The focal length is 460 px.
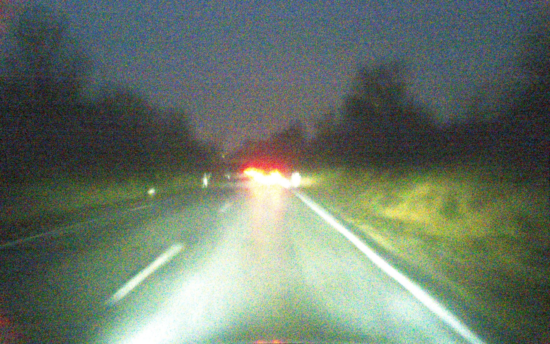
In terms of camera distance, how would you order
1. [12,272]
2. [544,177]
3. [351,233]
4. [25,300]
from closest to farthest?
[25,300] < [12,272] < [351,233] < [544,177]

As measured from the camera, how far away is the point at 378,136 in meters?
33.0

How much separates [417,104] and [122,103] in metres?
22.3

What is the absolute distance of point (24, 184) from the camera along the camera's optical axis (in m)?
20.9

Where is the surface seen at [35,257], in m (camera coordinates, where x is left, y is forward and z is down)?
(4.40, 8.32, 1.51)

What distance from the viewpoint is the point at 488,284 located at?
654 cm

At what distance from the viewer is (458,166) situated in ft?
61.4

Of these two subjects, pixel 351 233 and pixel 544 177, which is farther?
pixel 544 177

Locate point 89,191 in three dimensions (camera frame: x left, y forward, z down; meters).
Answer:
(10.24, 24.91, 1.17)

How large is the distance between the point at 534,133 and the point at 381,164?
19036 millimetres

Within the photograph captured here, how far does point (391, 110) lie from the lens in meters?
33.2

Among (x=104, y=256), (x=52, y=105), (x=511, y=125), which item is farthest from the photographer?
(x=52, y=105)

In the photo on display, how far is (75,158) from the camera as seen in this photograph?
2629 cm

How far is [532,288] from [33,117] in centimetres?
2471

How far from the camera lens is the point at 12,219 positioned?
15424 millimetres

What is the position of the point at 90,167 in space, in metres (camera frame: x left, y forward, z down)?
(12.25, 29.95, -0.08)

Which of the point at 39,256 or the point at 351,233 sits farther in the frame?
the point at 351,233

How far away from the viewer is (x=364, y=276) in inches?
267

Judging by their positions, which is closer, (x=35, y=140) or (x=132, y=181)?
(x=35, y=140)

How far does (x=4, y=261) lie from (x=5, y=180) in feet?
43.3

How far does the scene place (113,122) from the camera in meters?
35.9

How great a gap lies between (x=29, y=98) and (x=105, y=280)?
1973 cm

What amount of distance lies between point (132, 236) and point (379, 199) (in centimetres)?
1502
